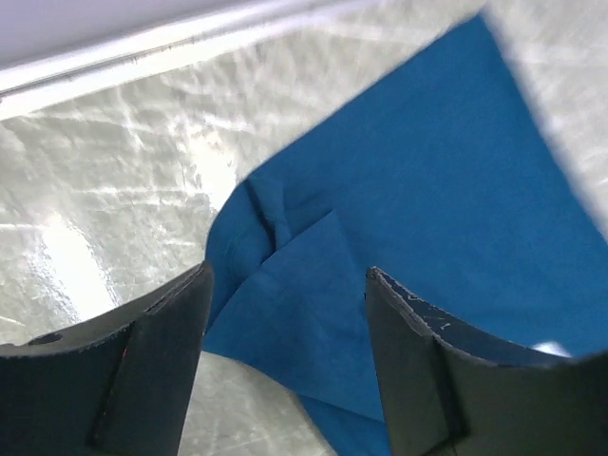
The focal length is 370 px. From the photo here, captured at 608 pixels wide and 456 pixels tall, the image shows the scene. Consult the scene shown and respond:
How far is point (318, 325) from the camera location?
25.9 centimetres

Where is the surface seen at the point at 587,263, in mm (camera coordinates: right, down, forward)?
(269, 31, 347)

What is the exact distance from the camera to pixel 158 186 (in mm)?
241

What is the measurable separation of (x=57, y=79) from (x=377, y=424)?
318 mm

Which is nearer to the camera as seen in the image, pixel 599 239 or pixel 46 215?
pixel 46 215

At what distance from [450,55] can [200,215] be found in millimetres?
250

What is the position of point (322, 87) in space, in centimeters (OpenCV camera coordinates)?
(1.5, -10.8, 28.0)

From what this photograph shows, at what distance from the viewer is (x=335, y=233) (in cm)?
27.1

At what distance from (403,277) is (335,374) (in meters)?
0.089

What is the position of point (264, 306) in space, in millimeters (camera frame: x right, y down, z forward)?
(-25, 49, 241)

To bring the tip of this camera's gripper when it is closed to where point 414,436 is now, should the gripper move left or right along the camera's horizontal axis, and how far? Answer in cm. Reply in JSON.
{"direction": "right", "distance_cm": 3.1}

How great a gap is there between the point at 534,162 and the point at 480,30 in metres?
0.128

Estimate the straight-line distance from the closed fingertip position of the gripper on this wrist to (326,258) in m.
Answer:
0.119

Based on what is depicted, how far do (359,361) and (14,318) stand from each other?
0.716 feet

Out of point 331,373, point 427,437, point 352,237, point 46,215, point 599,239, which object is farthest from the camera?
point 599,239

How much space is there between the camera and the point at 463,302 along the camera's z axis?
0.303 meters

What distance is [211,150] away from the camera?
0.829ft

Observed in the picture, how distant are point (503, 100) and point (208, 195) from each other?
0.273 metres

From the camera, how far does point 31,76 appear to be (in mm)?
228

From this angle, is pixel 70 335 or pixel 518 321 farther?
pixel 518 321

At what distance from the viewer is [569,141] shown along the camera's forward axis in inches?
13.92

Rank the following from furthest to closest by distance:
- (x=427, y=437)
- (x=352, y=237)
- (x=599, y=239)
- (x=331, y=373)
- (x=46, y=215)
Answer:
(x=599, y=239) → (x=352, y=237) → (x=331, y=373) → (x=46, y=215) → (x=427, y=437)

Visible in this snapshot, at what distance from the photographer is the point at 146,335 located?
0.290 ft

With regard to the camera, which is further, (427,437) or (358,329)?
(358,329)

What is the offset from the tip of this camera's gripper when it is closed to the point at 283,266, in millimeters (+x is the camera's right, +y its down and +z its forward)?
(-7, 6, 101)

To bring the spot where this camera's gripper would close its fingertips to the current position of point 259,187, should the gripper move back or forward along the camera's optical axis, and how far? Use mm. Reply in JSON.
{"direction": "forward", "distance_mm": 106}

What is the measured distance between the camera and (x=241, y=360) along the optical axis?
241 mm
